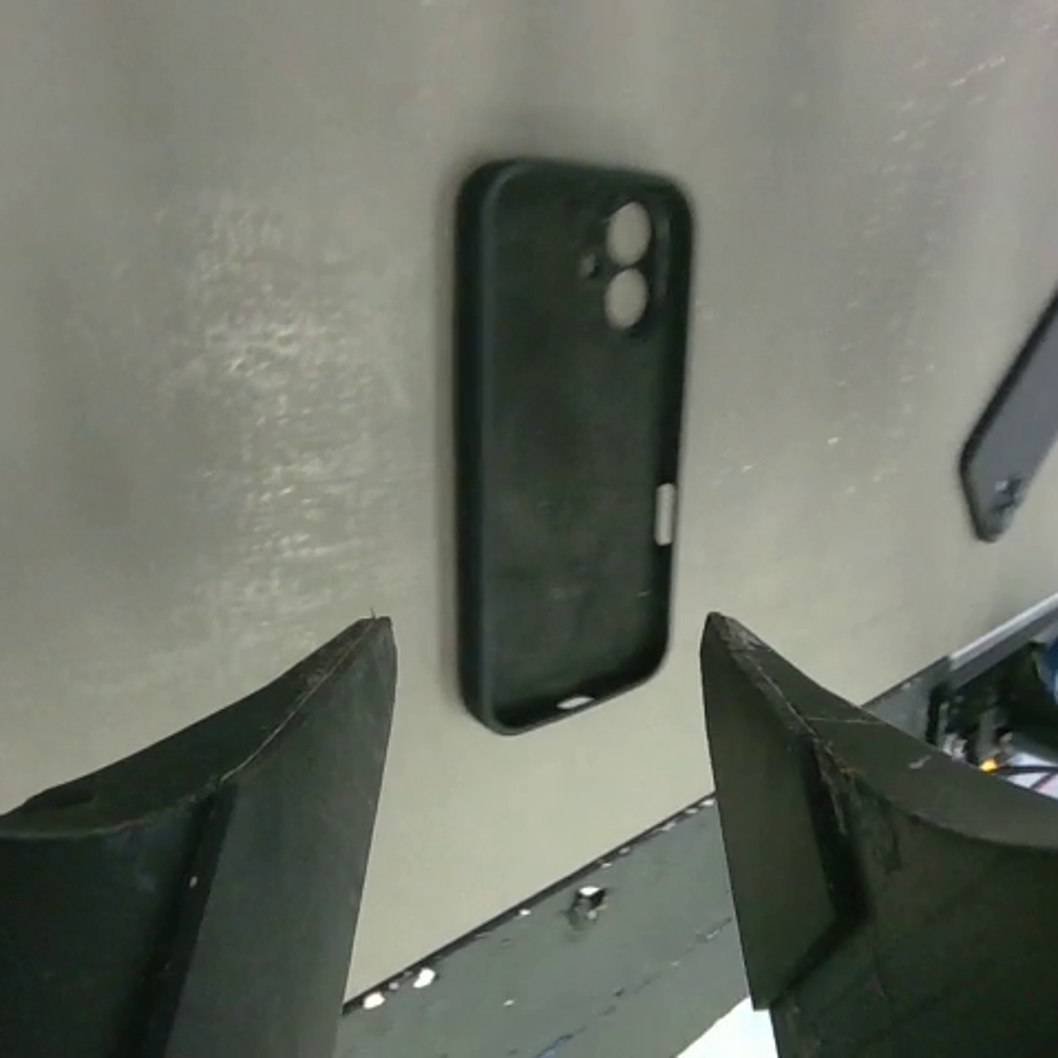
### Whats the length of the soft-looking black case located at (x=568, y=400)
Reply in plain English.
Roughly 15.3 cm at its longest.

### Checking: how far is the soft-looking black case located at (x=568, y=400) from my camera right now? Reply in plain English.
Estimated at 23.9 cm.

